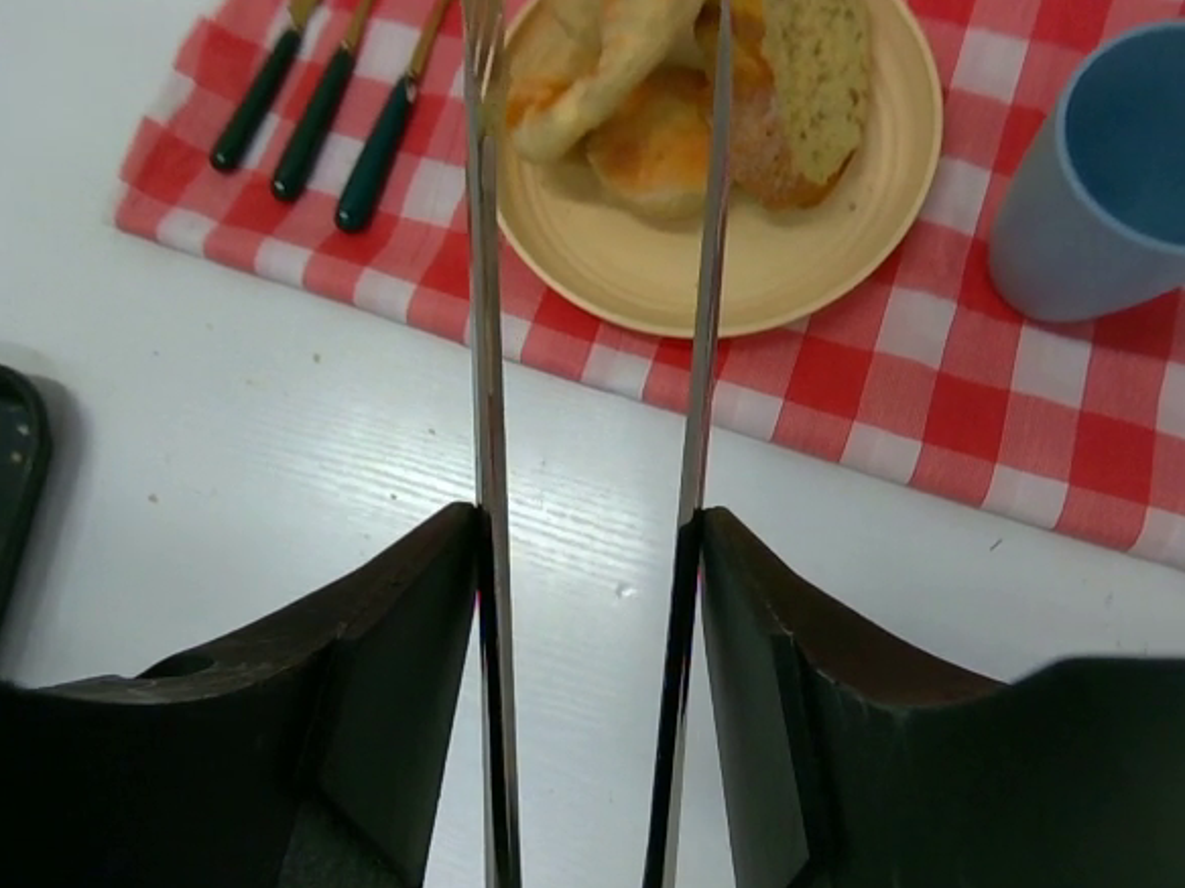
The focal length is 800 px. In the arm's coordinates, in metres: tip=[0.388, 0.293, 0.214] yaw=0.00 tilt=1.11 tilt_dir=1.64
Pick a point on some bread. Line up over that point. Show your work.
Bread: at (647, 153)
Where the gripper would land: (672, 574)
Offset right in the image ~ -0.003 m
Offset up in the image ~ 0.168 m
Image right, in the arm's axes = (cos(yaw), sin(yaw)) = (cos(0.00), sin(0.00)) = (1.000, 0.000)
Image up, in the arm's axes = (-sin(yaw), cos(yaw)) = (0.000, 1.000)
Move = offset right * image right + offset up * image up = -0.003 * (1.000, 0.000) + 0.168 * (0.000, 1.000) = (-0.003, 0.168) m
Goal = tip + move = (0.388, 0.293) + (-0.003, 0.168) = (0.385, 0.461) m
Length of the move = sqrt((-0.003)**2 + 0.168**2) = 0.168 m
Lined up before moving (within 0.02 m)? 0.168 >= 0.02, so no
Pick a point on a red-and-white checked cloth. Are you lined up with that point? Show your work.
Red-and-white checked cloth: at (1102, 429)
Where the gripper would land: (672, 574)
Offset right in the image ~ 0.174 m
Offset up in the image ~ 0.055 m
Image right, in the arm's axes = (cos(yaw), sin(yaw)) = (cos(0.00), sin(0.00)) = (1.000, 0.000)
Image up, in the arm's axes = (-sin(yaw), cos(yaw)) = (0.000, 1.000)
Move = offset right * image right + offset up * image up = 0.174 * (1.000, 0.000) + 0.055 * (0.000, 1.000) = (0.174, 0.055) m
Goal = tip + move = (0.388, 0.293) + (0.174, 0.055) = (0.562, 0.348) m
Length of the move = sqrt(0.174**2 + 0.055**2) = 0.182 m
Lined up (within 0.02 m)? 0.182 >= 0.02, so no
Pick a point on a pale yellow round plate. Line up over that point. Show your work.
Pale yellow round plate: at (625, 267)
Where the gripper would land: (672, 574)
Offset right in the image ~ -0.017 m
Offset up in the image ~ 0.132 m
Image right, in the arm's axes = (cos(yaw), sin(yaw)) = (cos(0.00), sin(0.00)) = (1.000, 0.000)
Image up, in the arm's axes = (-sin(yaw), cos(yaw)) = (0.000, 1.000)
Move = offset right * image right + offset up * image up = -0.017 * (1.000, 0.000) + 0.132 * (0.000, 1.000) = (-0.017, 0.132) m
Goal = tip + move = (0.388, 0.293) + (-0.017, 0.132) = (0.371, 0.425) m
Length of the move = sqrt((-0.017)**2 + 0.132**2) = 0.133 m
Lined up before moving (within 0.02 m)? 0.133 >= 0.02, so no
